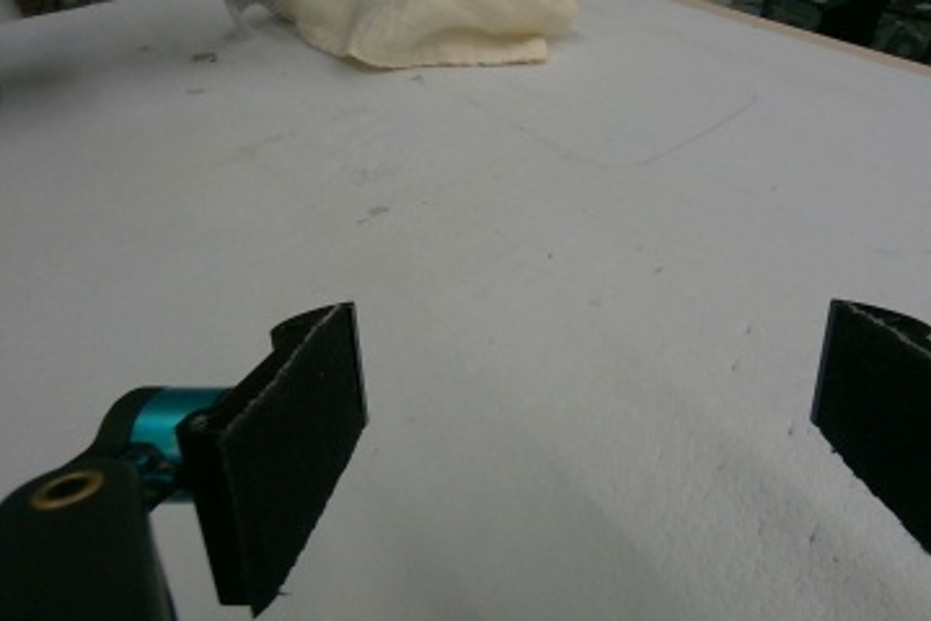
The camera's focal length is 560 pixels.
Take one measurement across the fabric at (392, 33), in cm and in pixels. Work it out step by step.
Physical size ≈ 18.9 cm
Edge pixels: (301, 33), (559, 33)
Size in pixels = 559 - 301 = 258 px
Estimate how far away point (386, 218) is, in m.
0.250
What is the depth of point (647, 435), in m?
0.170
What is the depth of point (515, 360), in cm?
19.1
